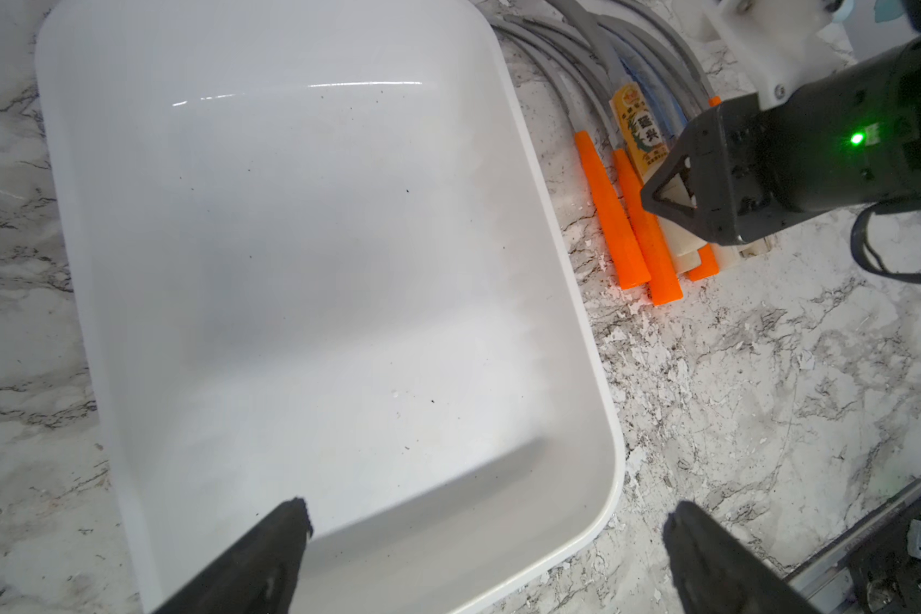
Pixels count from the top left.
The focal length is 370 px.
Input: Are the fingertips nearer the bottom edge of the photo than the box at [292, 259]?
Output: Yes.
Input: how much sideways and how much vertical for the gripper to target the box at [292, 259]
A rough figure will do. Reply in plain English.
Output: In the plane perpendicular to the gripper's axis, the tool must move to align with the box by 130 mm to the left and 1 mm up.
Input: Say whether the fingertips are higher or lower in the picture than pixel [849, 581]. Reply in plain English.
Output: In the picture, the fingertips appear higher than pixel [849, 581].
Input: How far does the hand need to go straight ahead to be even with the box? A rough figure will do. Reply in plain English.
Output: In the pointing direction, the distance still to close between the jaws and the box is 180 mm.
